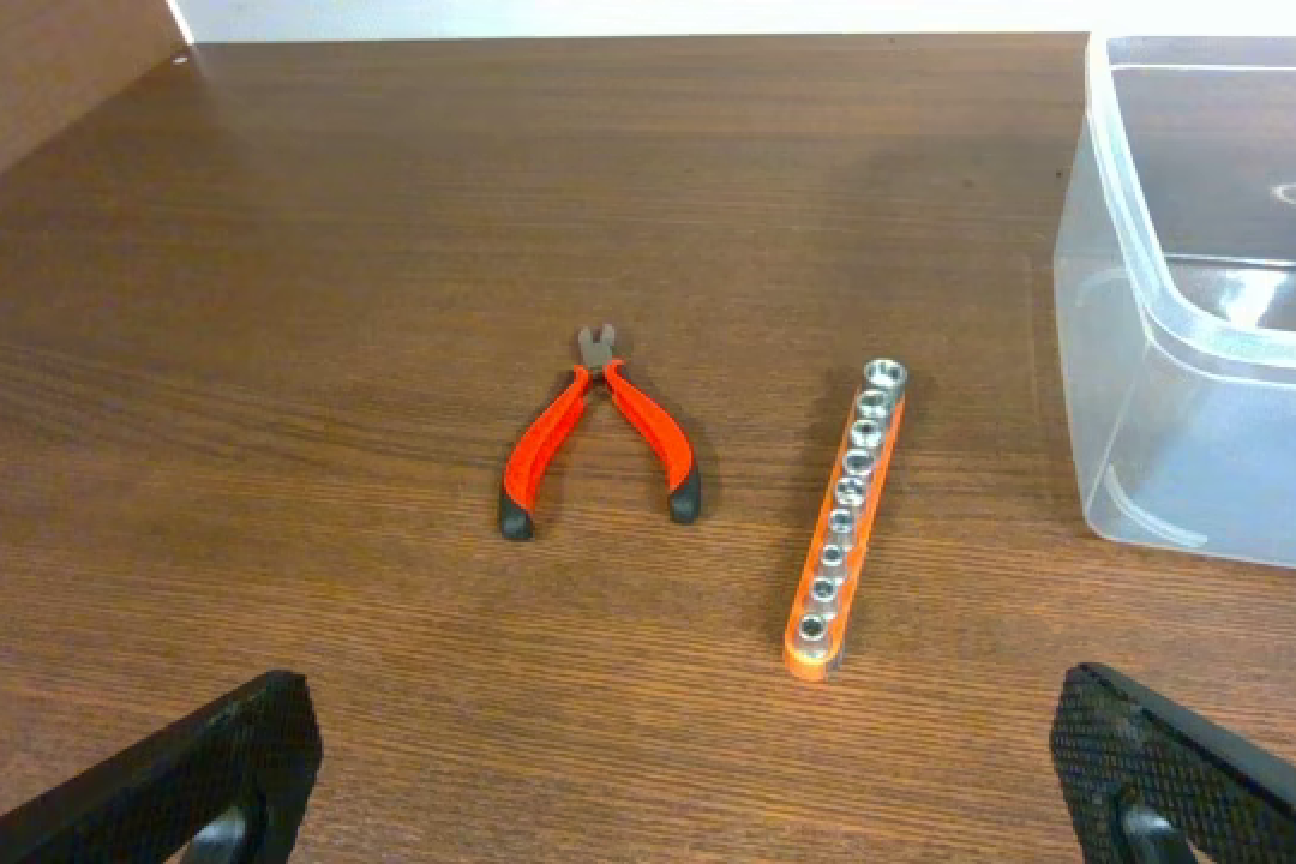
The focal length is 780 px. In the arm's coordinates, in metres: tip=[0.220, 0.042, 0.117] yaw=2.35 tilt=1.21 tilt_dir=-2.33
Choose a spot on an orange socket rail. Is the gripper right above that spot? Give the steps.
Orange socket rail: at (836, 555)
Going straight down, the gripper lands: below the image
Offset right in the image ≈ 0.038 m
Offset up in the image ≈ 0.101 m
Image right, in the arm's axes = (cos(yaw), sin(yaw)) = (cos(2.35), sin(2.35)) = (-0.703, 0.711)
Image up, in the arm's axes = (-sin(yaw), cos(yaw)) = (-0.711, -0.703)
Move = offset right × image right + offset up × image up = 0.038 × (-0.703, 0.711) + 0.101 × (-0.711, -0.703) = (-0.099, -0.044) m
Target = tip + move = (0.220, 0.042) + (-0.099, -0.044) = (0.121, -0.002) m
Length of the move = √((-0.099)² + (-0.044)²) = 0.108 m
Lined up (within 0.02 m)? 0.108 ≥ 0.02, so no
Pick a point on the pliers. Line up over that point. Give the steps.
Pliers: at (601, 370)
Going straight down, the gripper lands: below the image
Offset right in the image ≈ -0.046 m
Offset up in the image ≈ 0.196 m
Image right, in the arm's axes = (cos(yaw), sin(yaw)) = (cos(2.35), sin(2.35)) = (-0.703, 0.711)
Image up, in the arm's axes = (-sin(yaw), cos(yaw)) = (-0.711, -0.703)
Move = offset right × image right + offset up × image up = -0.046 × (-0.703, 0.711) + 0.196 × (-0.711, -0.703) = (-0.107, -0.170) m
Target = tip + move = (0.220, 0.042) + (-0.107, -0.170) = (0.113, -0.128) m
Length of the move = √((-0.107)² + (-0.170)²) = 0.201 m
Lined up before moving (within 0.02 m)? 0.201 ≥ 0.02, so no
